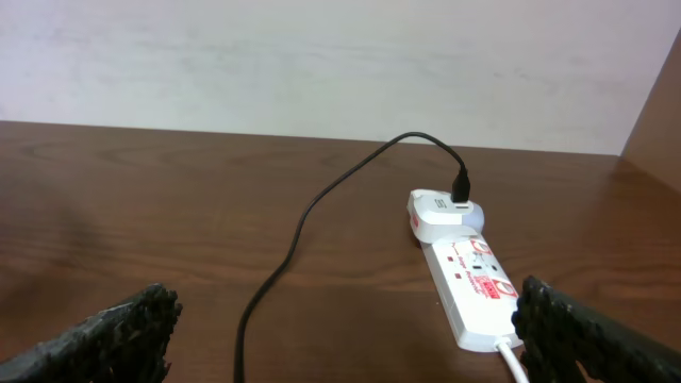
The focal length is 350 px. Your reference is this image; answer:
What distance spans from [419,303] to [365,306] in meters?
0.049

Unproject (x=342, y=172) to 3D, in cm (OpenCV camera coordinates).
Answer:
(0.7, -2.5, 50.5)

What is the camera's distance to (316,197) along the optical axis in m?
0.431

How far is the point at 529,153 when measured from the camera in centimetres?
62.6

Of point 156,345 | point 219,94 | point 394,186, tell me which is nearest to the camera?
point 156,345

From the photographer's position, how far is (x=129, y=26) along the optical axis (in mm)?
515

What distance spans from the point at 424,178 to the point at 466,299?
0.802ft

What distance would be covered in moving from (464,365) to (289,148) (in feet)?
1.344

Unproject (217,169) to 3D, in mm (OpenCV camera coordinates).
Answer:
(-172, -29, 496)

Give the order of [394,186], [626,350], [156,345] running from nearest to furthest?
1. [626,350]
2. [156,345]
3. [394,186]

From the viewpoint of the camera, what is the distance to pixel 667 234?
1.420 ft

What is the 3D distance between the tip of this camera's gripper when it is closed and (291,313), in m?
0.210

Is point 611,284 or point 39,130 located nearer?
point 611,284

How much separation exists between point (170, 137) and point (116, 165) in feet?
0.363

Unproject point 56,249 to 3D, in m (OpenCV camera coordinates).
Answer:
(-0.281, 0.060, 0.343)

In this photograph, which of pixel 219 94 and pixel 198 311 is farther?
pixel 219 94

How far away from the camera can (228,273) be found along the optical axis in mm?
323

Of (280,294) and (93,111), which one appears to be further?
(93,111)

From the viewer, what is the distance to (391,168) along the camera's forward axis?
52.5 centimetres

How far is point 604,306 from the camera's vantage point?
322 mm

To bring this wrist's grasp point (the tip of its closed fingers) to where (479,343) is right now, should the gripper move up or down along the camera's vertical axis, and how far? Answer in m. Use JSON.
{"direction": "down", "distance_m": 0.083}

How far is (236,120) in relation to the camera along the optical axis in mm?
598

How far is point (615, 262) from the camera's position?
1.242 ft

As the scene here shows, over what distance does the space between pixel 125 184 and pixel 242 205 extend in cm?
16.8

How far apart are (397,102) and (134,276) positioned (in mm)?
459

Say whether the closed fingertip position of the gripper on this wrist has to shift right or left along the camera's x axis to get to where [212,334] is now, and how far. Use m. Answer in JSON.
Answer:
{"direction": "left", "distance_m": 0.098}

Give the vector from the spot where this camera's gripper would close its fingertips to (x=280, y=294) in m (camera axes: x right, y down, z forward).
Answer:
(-0.050, 0.058, 0.212)
